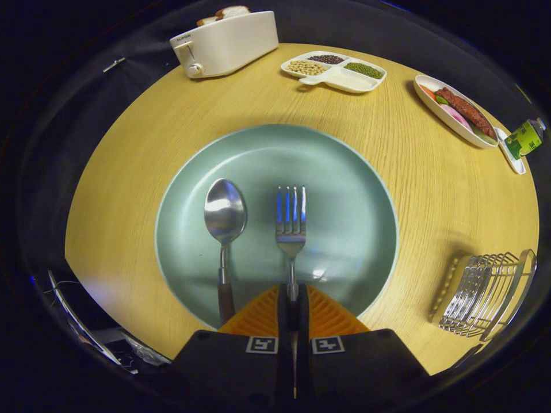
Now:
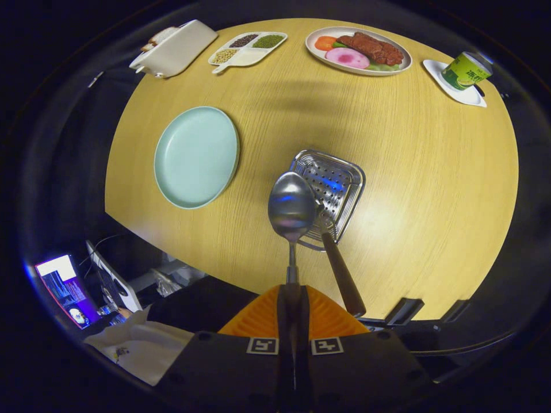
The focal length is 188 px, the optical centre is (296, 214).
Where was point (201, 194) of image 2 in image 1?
hidden
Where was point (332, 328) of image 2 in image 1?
on the gripper
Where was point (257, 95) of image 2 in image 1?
[385, 138]
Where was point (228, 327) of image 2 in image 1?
on the gripper
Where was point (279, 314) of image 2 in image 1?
on the gripper
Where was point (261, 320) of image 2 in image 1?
on the gripper
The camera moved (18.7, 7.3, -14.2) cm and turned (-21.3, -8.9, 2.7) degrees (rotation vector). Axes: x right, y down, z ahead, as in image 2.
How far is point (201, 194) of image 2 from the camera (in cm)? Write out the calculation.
In image 1: hidden, so can't triangulate
Estimated depth ≈ 30.5 cm
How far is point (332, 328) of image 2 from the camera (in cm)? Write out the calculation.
In image 1: it moves with the camera, so can't triangulate
Estimated depth ≈ 7.9 cm
